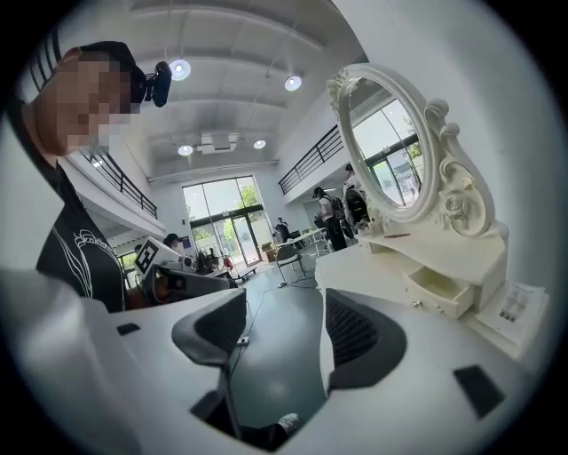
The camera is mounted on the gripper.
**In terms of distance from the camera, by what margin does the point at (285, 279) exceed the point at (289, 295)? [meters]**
That's about 0.83 m.

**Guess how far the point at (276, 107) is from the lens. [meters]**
4.21 m or so.

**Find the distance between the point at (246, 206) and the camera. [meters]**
6.06 m.

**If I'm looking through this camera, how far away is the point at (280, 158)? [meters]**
6.56 m.

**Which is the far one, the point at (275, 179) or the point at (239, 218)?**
The point at (275, 179), by depth.

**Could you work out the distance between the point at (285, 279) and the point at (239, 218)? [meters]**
Close to 3.87 m.

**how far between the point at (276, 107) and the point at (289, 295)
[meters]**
About 6.13 m apart.

